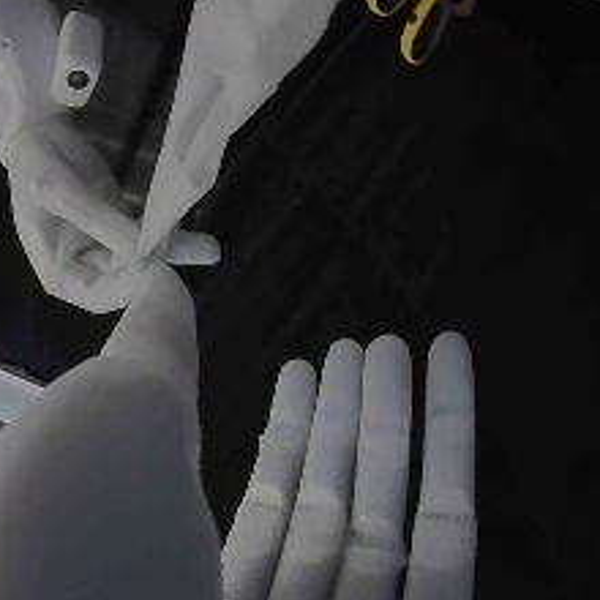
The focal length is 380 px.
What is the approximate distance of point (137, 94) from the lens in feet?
3.411

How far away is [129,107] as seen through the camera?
1047mm

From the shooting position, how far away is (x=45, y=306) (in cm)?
123.2

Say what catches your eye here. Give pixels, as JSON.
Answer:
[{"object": "mask", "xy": [244, 34]}]

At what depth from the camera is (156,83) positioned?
1045mm

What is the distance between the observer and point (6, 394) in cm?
121.9

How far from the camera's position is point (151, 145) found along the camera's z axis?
3.703 feet
